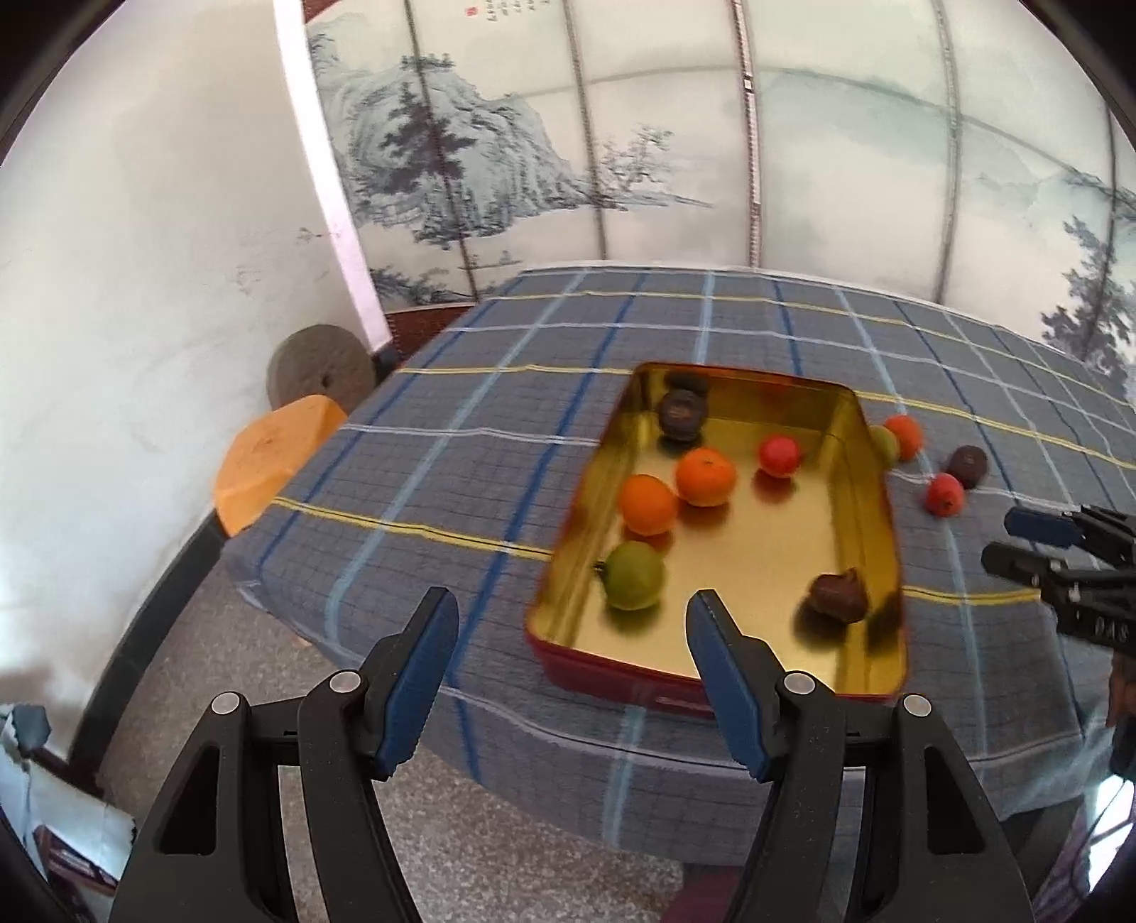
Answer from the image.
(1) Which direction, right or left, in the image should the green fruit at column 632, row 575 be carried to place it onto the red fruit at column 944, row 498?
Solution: right
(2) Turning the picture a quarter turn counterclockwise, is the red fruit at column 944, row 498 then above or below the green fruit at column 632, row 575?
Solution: above
